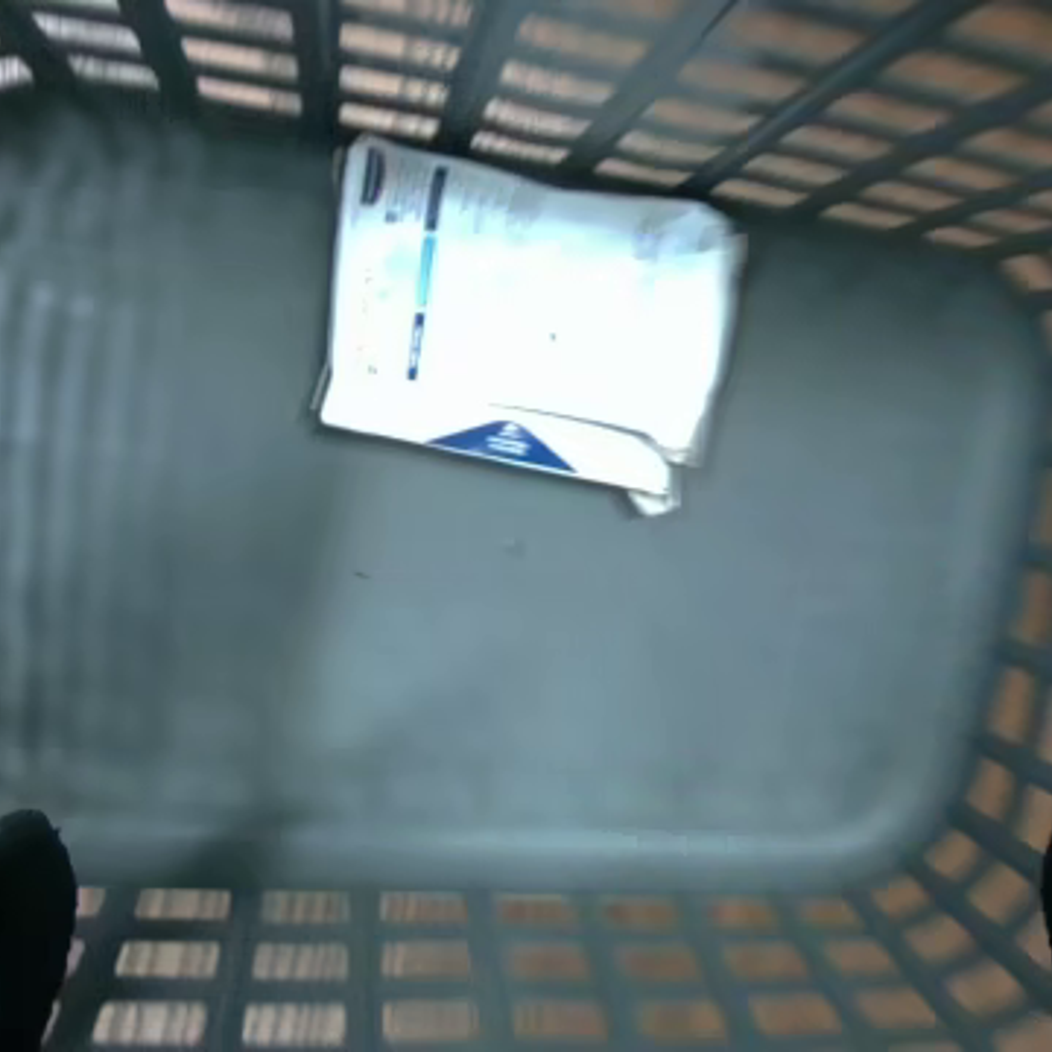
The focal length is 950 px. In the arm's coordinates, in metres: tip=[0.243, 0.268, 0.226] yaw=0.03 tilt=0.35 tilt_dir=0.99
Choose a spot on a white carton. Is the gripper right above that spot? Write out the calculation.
White carton: at (533, 296)
Spot straight below the gripper: (419, 523)
Gap right in the picture ≈ 0.031 m
Gap up in the picture ≈ 0.069 m
Picture right, in the arm's axes = (cos(yaw), sin(yaw)) = (cos(0.03), sin(0.03)) = (1.000, 0.030)
Picture up, in the arm's axes = (-sin(yaw), cos(yaw)) = (-0.030, 1.000)
Move = gap right × picture right + gap up × picture up = 0.031 × (1.000, 0.030) + 0.069 × (-0.030, 1.000) = (0.029, 0.070) m
Target = tip + move = (0.243, 0.268) + (0.029, 0.070) = (0.272, 0.338) m
Length of the move = √(0.029² + 0.070²) = 0.076 m
Lined up (within 0.02 m)? 0.076 ≥ 0.02, so no
